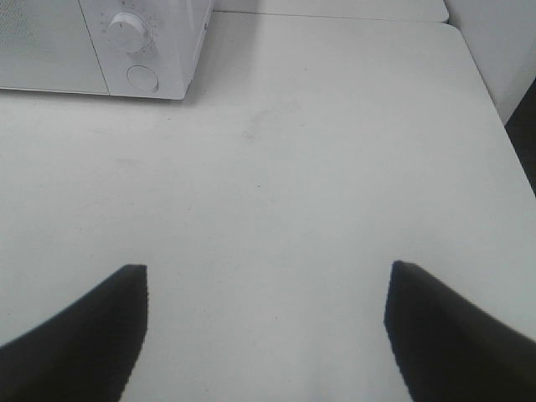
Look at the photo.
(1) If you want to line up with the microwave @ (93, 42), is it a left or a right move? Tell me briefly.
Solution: Left, that's it.
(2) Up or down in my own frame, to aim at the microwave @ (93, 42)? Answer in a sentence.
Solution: It has to go up to point at the microwave @ (93, 42).
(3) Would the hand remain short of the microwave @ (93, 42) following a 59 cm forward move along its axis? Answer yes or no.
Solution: no
